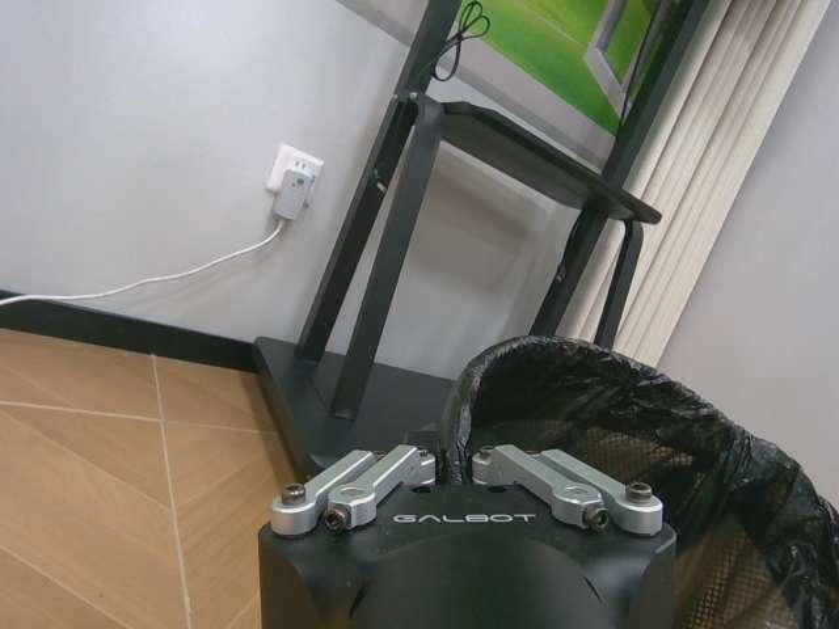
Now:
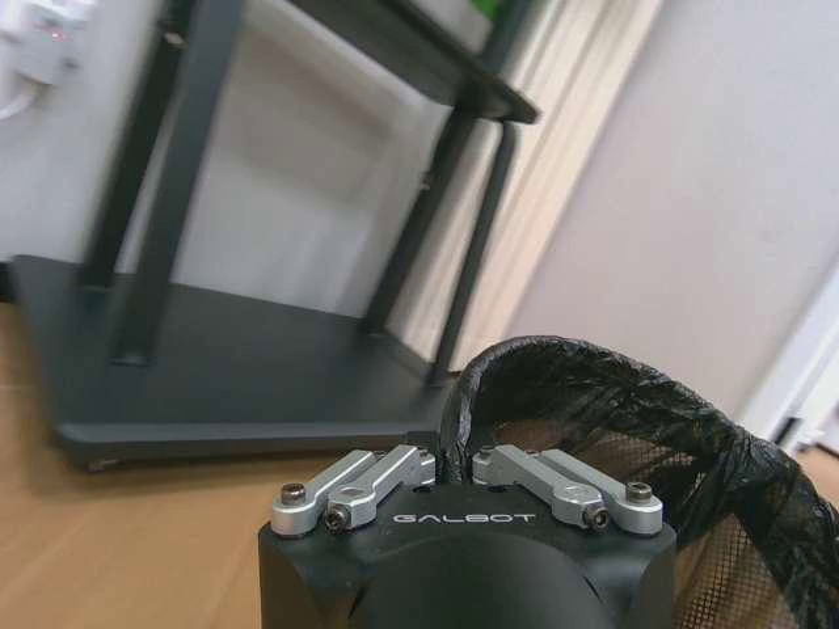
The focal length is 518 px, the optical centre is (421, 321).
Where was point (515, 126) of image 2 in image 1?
[641, 225]
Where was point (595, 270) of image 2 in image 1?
[730, 349]
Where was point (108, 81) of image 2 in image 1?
[325, 213]
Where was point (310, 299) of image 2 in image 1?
[458, 374]
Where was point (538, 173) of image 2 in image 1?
[665, 260]
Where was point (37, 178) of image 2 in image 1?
[275, 283]
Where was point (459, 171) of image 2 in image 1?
[590, 262]
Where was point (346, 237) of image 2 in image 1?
[490, 321]
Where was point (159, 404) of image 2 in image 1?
[365, 447]
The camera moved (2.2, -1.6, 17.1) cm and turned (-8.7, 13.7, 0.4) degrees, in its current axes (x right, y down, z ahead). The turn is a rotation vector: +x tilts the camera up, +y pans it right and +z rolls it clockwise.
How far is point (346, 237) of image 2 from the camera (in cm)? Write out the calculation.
In image 1: (490, 321)
Lens distortion: small
With the camera's turn undone = (490, 321) rotated by (8.7, -13.7, -0.4) degrees = (365, 241)
Shift in x = 365 - 346 = 19 px
Pixels from centre = 365 - 421 = -56 px
Depth = (focal length * move right - pixels from centre * move ahead) / shift = (518 * 2.2 - (-56) * 17.1) / 19 = (1139.6 - (-957.6)) / 19 = 2097.2 / 19 = 110.4 cm
